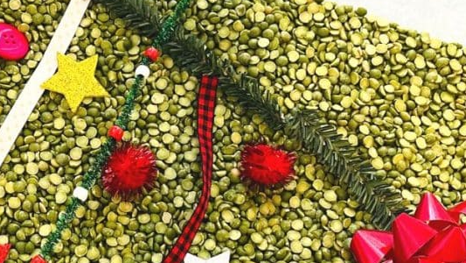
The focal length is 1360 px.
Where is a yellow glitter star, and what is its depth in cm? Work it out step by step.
Position in the image: (75, 80)
Opposite edges: (54, 74), (107, 93)
Span in pixels = √((107 - 54)² + (93 - 74)²) = 56 px
Actual span ≈ 3.3 cm
Depth = focal length · actual span / span in pixels = 1360 · 3.3 / 56 = 80.1 cm
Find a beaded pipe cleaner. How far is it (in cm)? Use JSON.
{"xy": [61, 223], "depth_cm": 76.6}
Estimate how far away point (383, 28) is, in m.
0.82
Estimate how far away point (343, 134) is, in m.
0.80
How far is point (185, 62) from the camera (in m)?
0.80
